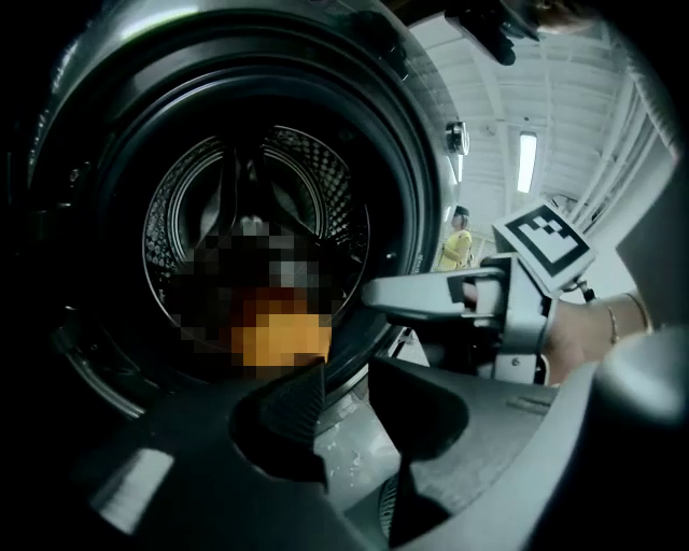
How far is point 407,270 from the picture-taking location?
0.25 metres

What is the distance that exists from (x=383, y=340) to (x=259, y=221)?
1.632 ft

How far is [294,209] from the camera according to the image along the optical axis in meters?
0.52

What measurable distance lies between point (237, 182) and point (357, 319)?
49.1 cm

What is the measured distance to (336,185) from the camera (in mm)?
437

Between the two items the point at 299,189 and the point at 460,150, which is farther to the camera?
the point at 299,189

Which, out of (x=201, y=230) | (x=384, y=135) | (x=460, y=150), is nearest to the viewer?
(x=384, y=135)

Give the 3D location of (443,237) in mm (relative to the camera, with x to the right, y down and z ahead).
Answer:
(171, -71, 259)

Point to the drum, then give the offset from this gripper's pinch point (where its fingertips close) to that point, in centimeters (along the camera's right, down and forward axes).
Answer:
[257,214], offset (-29.0, -25.3, 35.2)

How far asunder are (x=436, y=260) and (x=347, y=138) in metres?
0.24

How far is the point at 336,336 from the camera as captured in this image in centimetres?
28.7

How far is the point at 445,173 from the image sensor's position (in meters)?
0.20

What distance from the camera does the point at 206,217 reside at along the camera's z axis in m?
0.36

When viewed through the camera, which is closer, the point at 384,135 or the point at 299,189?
the point at 384,135

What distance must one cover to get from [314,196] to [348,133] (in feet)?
1.47

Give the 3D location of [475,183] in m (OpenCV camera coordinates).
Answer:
(2.476, -1.804, 2.369)

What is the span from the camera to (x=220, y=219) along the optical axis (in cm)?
38.3

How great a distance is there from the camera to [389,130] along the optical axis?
0.430ft
